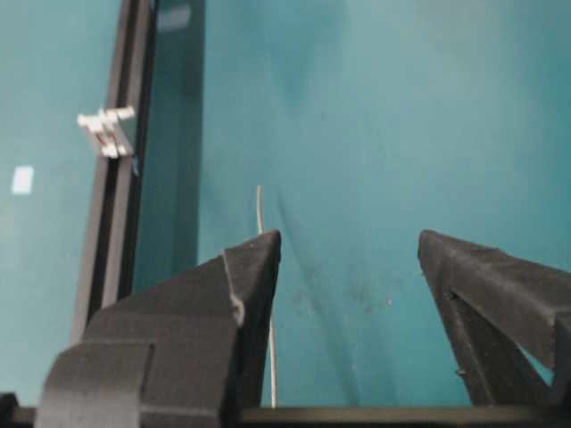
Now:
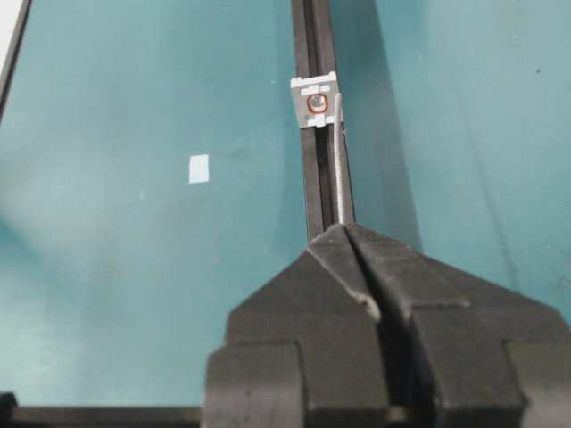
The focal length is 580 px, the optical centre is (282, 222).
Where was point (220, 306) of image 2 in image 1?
[20, 307]
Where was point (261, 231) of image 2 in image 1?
[67, 241]
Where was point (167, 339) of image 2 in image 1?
out of view
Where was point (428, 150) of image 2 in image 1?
[221, 178]
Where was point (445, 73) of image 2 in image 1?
[249, 110]
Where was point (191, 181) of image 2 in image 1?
[14, 192]
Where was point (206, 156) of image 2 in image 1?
[31, 170]
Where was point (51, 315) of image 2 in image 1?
out of view
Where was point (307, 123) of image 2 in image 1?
[101, 151]
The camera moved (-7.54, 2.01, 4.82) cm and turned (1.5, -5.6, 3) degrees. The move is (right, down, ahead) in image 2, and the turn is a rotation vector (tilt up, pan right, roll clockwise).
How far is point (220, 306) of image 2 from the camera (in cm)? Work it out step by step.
In image 1: (20, 307)
Lens distortion: small
Without the rotation = (20, 307) rotated by (-1.5, 5.6, -3) degrees = (90, 331)
Shift in x = 90 − 220 = -130 px
Pixels from centre = 90 − 282 = -192 px
Depth = (focal length × move right − pixels from centre × move ahead) ÷ shift = (580 × (-7.54) − (-192) × 4.82) ÷ (-130) = (-4373.2 − (-925.44)) ÷ (-130) = -3447.76 ÷ (-130) = 26.5 cm
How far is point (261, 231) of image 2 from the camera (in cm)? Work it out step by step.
In image 1: (67, 241)
Lens distortion: small
Without the rotation = (67, 241) rotated by (-1.5, 5.6, -3) degrees = (131, 265)
Shift in x = 131 − 261 = -130 px
Pixels from centre = 131 − 282 = -151 px
Depth = (focal length × move right − pixels from centre × move ahead) ÷ shift = (580 × (-7.54) − (-151) × 4.82) ÷ (-130) = (-4373.2 − (-727.82)) ÷ (-130) = -3645.38 ÷ (-130) = 28.0 cm
